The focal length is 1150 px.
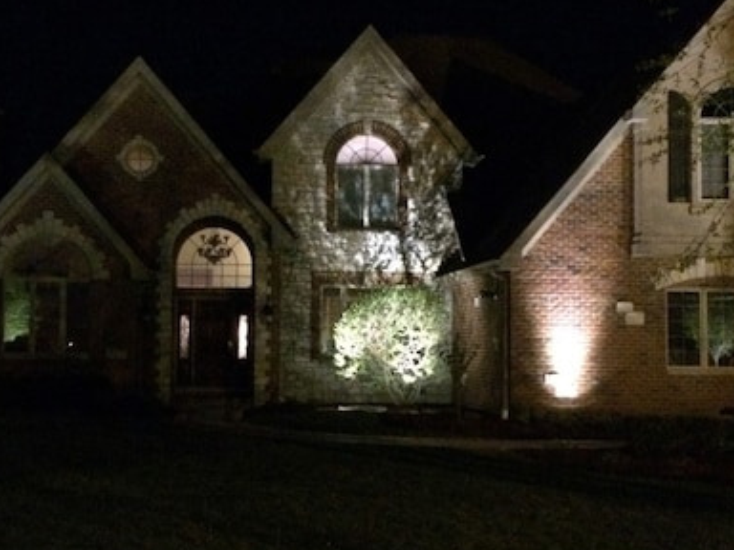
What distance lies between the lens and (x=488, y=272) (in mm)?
19494

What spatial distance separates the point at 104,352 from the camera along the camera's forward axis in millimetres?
21224

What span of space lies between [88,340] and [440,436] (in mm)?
7743

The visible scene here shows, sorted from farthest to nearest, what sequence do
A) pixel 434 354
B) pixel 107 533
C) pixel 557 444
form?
pixel 434 354 > pixel 557 444 > pixel 107 533

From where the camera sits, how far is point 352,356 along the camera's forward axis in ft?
64.1

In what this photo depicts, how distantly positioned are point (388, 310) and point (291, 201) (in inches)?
170

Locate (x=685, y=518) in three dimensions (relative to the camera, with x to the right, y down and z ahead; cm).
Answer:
(285, 219, 1040)

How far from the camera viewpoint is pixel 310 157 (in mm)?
22776

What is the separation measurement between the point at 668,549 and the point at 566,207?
34.3 ft

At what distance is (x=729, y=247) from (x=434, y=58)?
12832 mm

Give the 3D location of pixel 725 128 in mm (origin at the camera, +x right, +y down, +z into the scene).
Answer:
(5729, -2337, 18700)

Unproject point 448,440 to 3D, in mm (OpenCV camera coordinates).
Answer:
(1169, 2384, 16616)

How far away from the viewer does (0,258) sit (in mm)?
21037

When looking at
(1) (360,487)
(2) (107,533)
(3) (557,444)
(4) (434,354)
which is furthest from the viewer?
(4) (434,354)

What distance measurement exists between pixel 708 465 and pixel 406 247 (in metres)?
9.53

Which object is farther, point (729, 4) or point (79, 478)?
point (729, 4)

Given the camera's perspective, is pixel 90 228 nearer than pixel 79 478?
No

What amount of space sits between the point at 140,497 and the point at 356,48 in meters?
13.7

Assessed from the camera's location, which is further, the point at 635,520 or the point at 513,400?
the point at 513,400

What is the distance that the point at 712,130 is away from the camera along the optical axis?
61.6 ft

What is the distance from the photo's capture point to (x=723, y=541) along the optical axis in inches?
370

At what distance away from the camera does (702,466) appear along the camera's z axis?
14021mm

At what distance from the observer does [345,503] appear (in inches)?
420
